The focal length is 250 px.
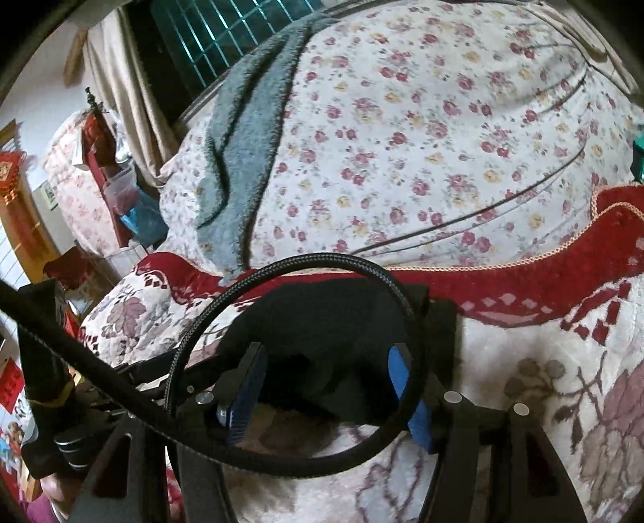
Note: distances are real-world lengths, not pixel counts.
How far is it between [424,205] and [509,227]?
0.14 metres

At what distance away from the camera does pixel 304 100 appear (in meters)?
0.42

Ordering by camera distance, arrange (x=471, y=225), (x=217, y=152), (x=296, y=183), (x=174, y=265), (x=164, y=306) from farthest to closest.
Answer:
(x=174, y=265)
(x=164, y=306)
(x=217, y=152)
(x=296, y=183)
(x=471, y=225)

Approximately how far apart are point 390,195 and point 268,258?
12.21 inches

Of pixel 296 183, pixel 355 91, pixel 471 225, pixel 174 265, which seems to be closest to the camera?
pixel 471 225

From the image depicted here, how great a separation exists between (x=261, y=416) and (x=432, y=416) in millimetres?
215

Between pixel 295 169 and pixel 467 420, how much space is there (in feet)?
1.70

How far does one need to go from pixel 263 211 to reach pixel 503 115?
21.26 inches

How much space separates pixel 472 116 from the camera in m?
0.29

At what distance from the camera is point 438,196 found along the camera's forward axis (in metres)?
0.34

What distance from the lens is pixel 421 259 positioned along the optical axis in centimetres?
38.5

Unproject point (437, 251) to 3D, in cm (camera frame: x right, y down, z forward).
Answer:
(17.9, -5.4, 36.3)

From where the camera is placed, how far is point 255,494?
16.1cm

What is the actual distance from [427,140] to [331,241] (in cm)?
25.8

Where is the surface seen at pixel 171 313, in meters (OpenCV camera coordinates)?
(-0.441, 0.082, 0.619)

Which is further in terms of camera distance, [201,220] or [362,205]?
[201,220]

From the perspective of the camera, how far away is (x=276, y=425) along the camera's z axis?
219 millimetres

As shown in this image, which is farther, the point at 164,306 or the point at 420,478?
the point at 164,306

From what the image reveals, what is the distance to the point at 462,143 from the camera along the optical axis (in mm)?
311

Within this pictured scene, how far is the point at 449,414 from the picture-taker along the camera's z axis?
70mm

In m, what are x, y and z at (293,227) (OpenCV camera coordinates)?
(-0.063, -0.118, 0.499)

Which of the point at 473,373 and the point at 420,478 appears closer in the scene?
the point at 420,478

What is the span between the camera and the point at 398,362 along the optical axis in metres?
0.11
